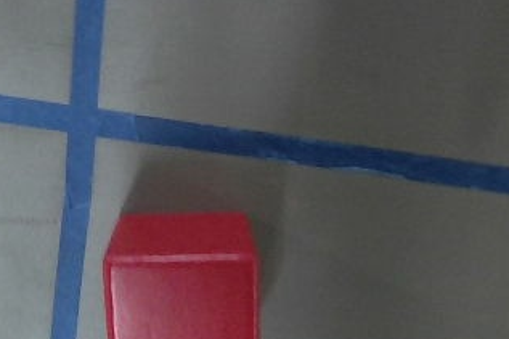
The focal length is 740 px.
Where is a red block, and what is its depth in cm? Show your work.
Pixel: (179, 270)
Edges: (107, 305), (258, 302)
Apparent span = √((258 - 107)² + (305 - 302)²) = 151 px
Real span ≈ 4.8 cm
Distance from the camera = focal length × real span / apparent span = 740 × 4.8 / 151 = 23.5 cm
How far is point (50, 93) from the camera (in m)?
0.265
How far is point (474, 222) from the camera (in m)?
0.278
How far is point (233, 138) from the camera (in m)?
0.269
